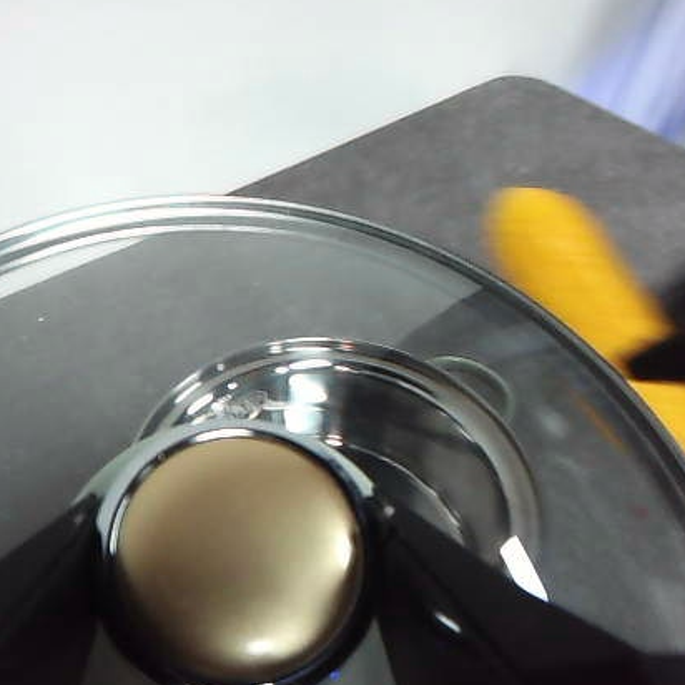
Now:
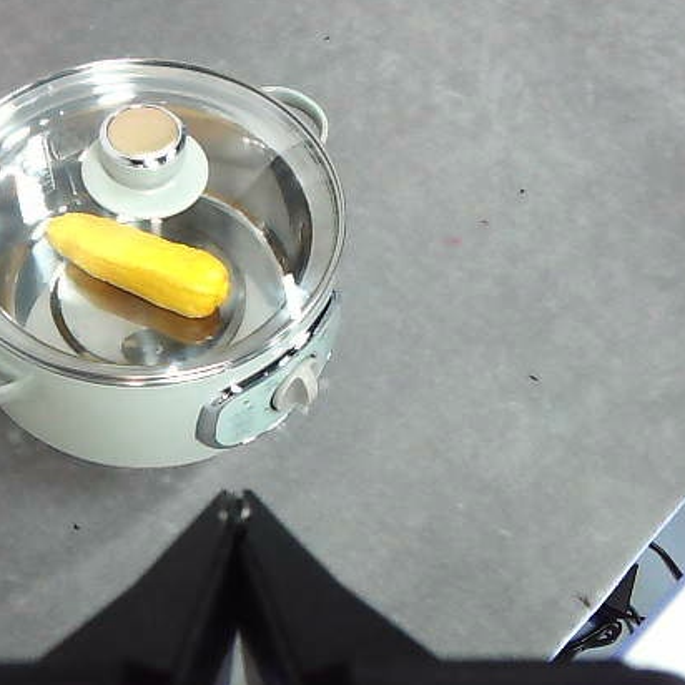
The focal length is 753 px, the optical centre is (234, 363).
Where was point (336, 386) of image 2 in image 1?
hidden
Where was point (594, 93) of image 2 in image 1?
out of view
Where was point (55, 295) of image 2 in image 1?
hidden
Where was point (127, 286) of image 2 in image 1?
hidden
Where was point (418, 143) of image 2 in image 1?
hidden
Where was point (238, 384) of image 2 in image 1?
out of view
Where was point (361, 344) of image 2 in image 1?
hidden
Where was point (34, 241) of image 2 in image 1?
hidden
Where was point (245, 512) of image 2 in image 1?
on the gripper
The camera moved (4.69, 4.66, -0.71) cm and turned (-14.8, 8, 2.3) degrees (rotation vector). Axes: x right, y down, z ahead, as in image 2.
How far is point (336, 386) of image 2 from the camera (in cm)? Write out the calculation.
In image 1: hidden, so can't triangulate
Depth ~ 54.9 cm
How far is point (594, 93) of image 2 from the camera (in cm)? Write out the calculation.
In image 1: out of view, so can't triangulate
Depth ~ 71.3 cm
